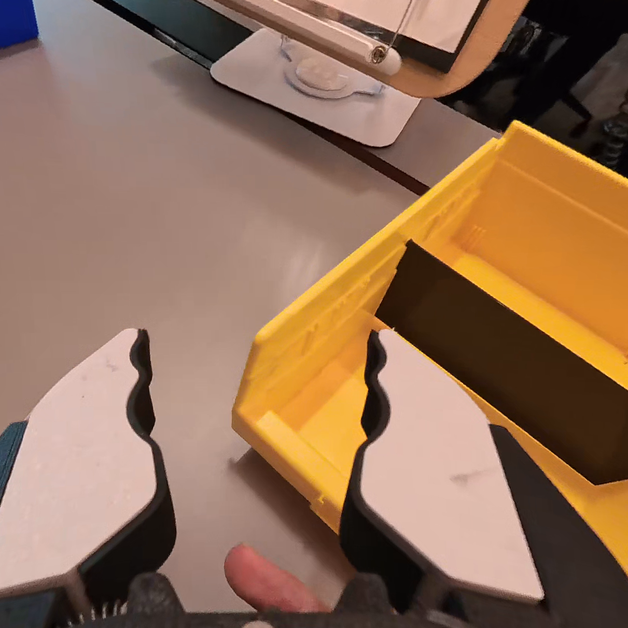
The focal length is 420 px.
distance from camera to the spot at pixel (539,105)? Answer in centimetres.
Approximately 179.7 cm.

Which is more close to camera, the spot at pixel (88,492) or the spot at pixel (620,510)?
The spot at pixel (88,492).

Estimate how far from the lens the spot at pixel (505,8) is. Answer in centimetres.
Approximately 34.9 cm.

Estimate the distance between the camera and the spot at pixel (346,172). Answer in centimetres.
Approximately 44.4 cm.

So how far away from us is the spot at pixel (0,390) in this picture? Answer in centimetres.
Approximately 23.5 cm.

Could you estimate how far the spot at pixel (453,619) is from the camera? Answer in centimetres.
Approximately 5.9 cm.

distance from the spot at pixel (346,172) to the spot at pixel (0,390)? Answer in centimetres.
Approximately 36.0 cm.

